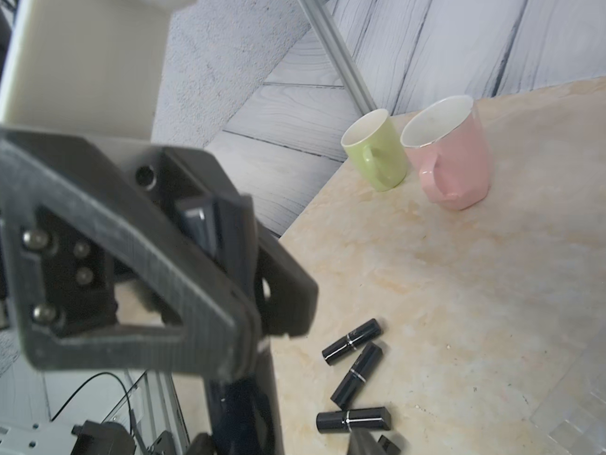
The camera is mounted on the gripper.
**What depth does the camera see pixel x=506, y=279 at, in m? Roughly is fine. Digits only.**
0.32

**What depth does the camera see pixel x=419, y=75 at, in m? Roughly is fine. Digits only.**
0.63

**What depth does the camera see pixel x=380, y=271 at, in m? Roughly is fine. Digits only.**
0.43

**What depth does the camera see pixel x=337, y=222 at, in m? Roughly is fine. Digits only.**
0.56

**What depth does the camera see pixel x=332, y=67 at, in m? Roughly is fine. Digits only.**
0.72

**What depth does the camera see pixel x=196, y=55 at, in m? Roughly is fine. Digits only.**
0.59

